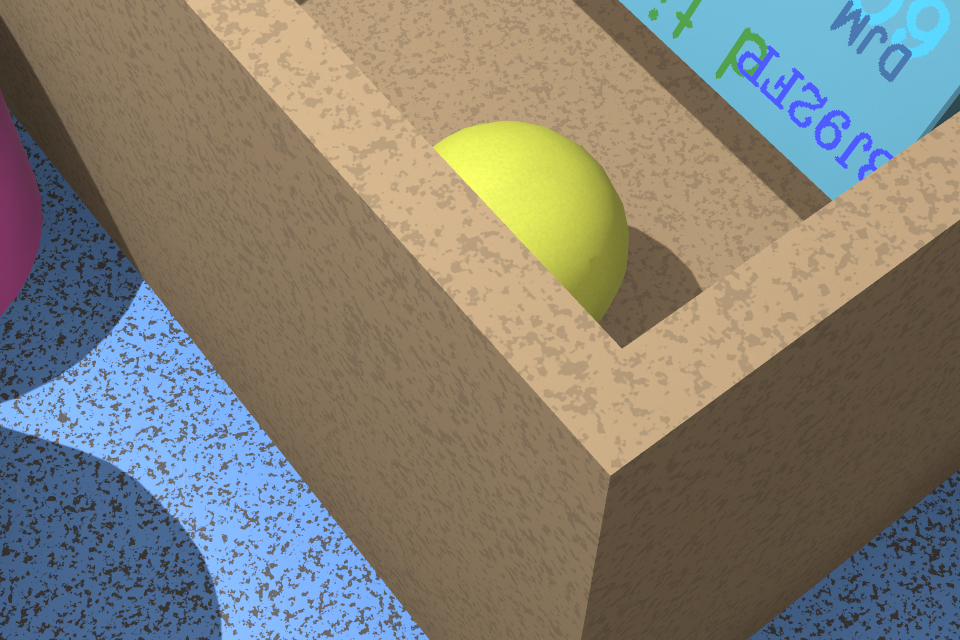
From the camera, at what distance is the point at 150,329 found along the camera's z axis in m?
0.422

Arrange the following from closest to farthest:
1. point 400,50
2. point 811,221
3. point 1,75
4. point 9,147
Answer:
point 811,221 → point 9,147 → point 1,75 → point 400,50

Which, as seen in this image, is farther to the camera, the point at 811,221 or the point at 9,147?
the point at 9,147

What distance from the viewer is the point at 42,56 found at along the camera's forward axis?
375mm

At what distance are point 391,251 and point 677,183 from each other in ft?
0.704

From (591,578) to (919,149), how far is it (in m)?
0.081

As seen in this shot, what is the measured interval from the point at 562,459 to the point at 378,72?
0.827 feet

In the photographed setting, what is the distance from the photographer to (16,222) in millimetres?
415

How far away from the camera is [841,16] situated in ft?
1.079

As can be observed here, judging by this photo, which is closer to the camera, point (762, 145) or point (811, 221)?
point (811, 221)

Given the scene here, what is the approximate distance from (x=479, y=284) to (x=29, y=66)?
206mm

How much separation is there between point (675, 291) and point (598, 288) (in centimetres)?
5.1

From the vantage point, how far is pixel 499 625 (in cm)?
31.5

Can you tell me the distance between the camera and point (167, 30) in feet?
0.899

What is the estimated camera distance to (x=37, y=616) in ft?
1.256

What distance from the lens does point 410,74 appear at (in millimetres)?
460

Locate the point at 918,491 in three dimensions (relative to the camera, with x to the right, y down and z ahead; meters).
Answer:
(0.104, 0.041, 0.387)

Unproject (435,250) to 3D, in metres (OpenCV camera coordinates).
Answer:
(-0.006, -0.010, 0.233)

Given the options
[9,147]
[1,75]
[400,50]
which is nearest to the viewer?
[9,147]

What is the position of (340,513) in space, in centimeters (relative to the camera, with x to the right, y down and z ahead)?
(-3.3, 4.6, 38.5)

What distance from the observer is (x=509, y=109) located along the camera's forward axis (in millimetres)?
454

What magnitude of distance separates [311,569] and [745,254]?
0.461 feet
